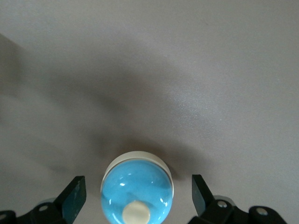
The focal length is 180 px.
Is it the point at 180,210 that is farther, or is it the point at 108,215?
the point at 180,210

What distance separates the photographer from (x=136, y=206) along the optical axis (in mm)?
124

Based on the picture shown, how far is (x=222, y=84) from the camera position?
15.3cm

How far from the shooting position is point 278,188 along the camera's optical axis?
0.550 feet

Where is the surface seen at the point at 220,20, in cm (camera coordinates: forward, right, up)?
(14.6, 5.7, 7.5)

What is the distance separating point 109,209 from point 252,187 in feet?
0.426

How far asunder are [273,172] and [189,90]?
0.110 m

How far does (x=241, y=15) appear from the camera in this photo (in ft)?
0.478

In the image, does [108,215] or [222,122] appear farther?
[222,122]

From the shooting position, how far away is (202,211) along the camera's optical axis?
118 mm

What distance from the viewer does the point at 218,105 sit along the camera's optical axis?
155mm

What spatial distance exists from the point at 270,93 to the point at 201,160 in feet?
0.274

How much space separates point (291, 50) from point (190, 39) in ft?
0.285

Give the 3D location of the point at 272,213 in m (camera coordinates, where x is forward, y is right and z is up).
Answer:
(0.093, 0.063, -0.052)

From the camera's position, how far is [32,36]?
0.144 meters

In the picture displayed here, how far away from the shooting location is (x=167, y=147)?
0.524 feet
